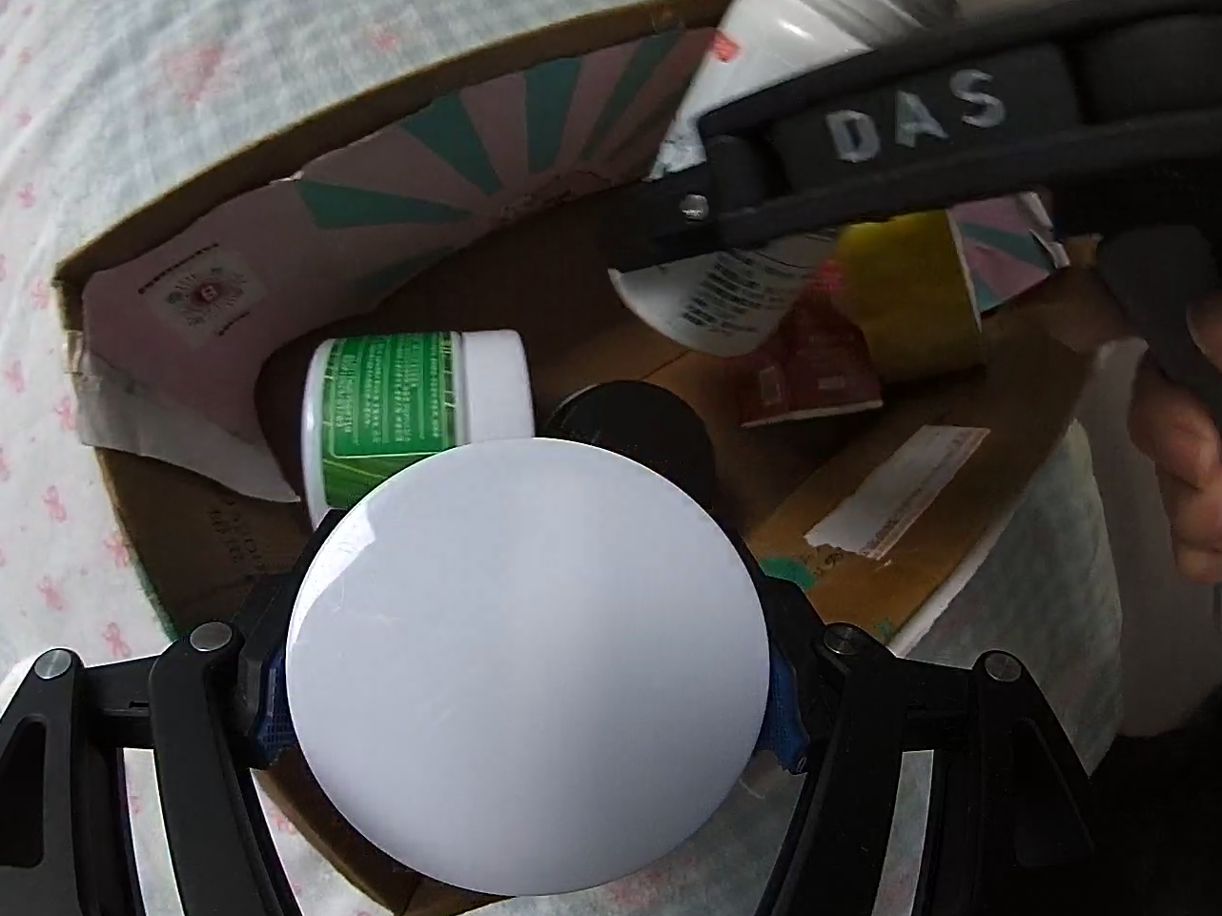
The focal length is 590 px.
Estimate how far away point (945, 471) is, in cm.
14.4
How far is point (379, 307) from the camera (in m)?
0.209
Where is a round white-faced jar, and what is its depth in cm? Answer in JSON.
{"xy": [530, 661], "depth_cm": 7.0}
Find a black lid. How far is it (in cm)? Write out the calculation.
Position in the image: (630, 418)
Edge pixels: (571, 395), (716, 466)
Size in the image = √((716 - 571)² + (466 - 395)²) = 161 px
True size ≈ 4.9 cm
Distance from the camera = focal length · true size / size in the image = 590 · 4.9 / 161 = 18.0 cm
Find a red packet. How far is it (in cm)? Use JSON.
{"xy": [806, 361], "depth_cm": 18.5}
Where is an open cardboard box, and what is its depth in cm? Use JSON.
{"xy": [377, 104], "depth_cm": 12.6}
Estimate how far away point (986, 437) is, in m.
0.144
